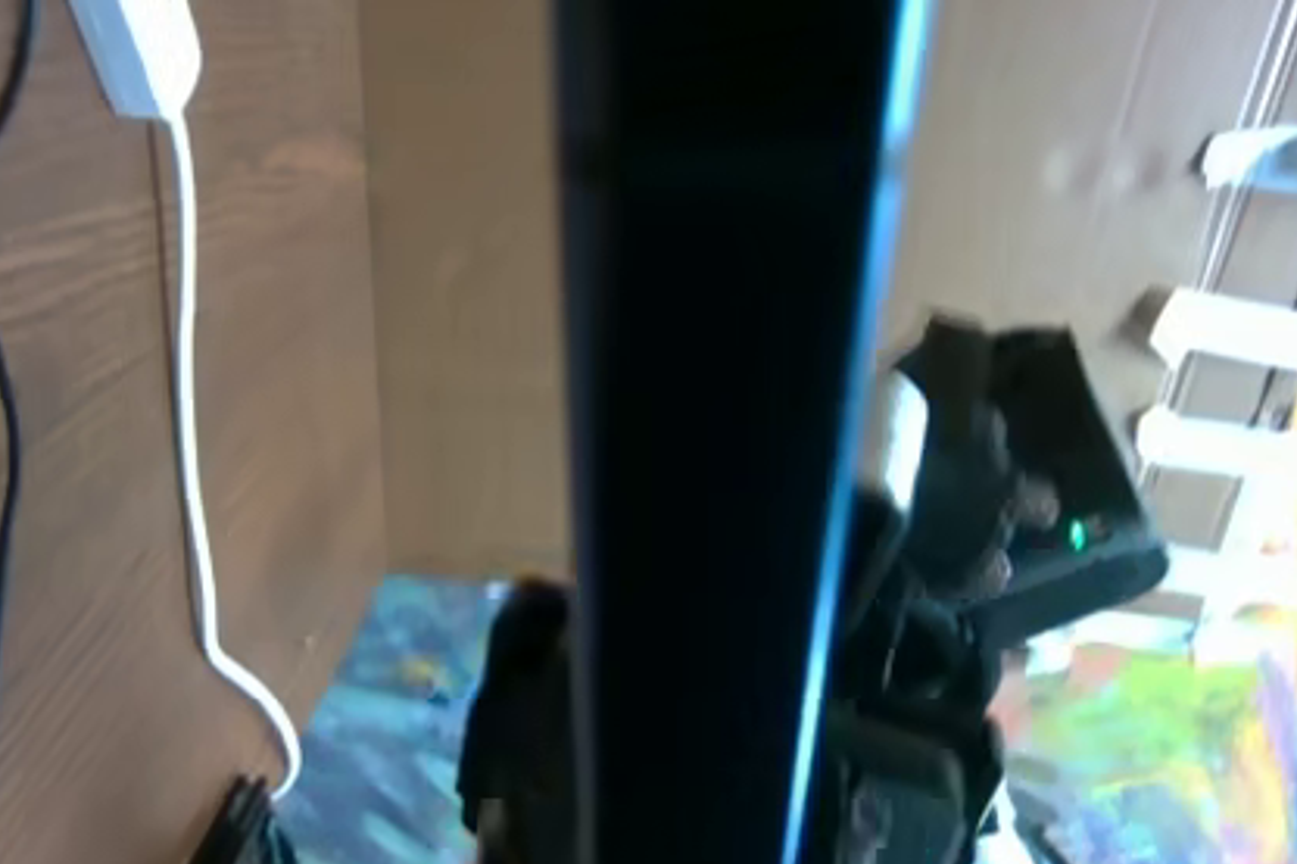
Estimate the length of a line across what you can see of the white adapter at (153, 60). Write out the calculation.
Physical size ≈ 5.0 cm
Opposite edges: (95, 60), (201, 60)
Size in the image = 201 - 95 = 106 px
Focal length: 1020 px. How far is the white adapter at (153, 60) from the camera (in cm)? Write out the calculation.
Distance = focal length · physical size / size in the image = 1020 · 5.0 / 106 = 48.1 cm
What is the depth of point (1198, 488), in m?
0.996
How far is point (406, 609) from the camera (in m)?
1.085
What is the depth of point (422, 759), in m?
1.177
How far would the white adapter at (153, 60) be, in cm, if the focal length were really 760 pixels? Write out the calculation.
Distance = focal length · physical size / size in the image = 760 · 5.0 / 106 = 35.8 cm
